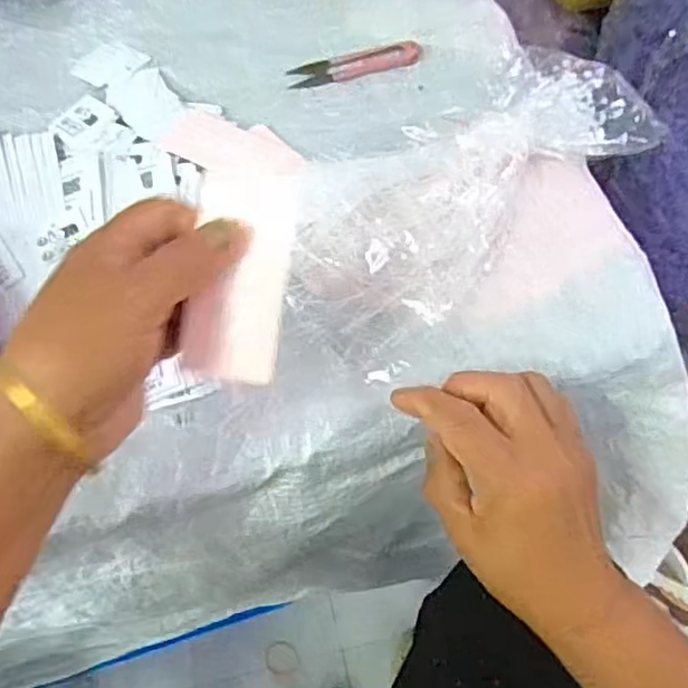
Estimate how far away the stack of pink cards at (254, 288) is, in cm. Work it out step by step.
Opposite edges: (254, 173), (223, 382)
True size ≈ 9.8 cm
Size in pixels = √((254 - 223)² + (382 - 173)²) = 211 px
Focal length ≈ 670 px
Distance = focal length × true size / size in pixels = 670 × 9.8 / 211 = 31.1 cm
